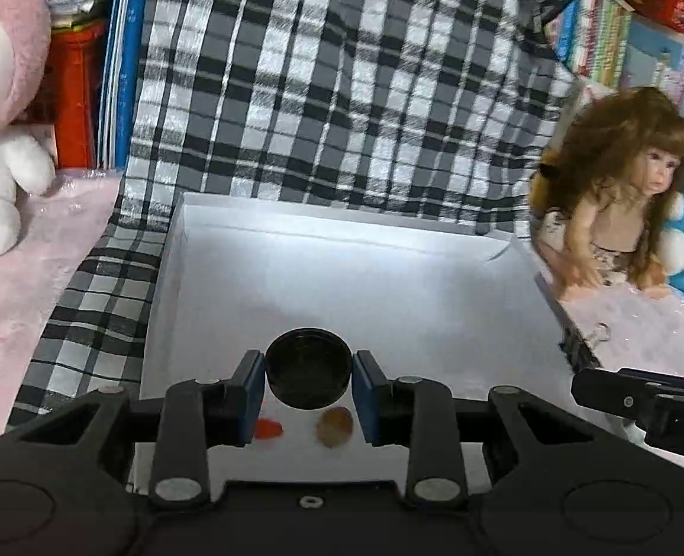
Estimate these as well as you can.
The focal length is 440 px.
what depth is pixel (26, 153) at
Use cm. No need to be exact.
27 centimetres
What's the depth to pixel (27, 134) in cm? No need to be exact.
27 centimetres
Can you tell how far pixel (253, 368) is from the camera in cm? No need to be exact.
12 centimetres
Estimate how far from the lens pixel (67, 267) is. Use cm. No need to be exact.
27 centimetres
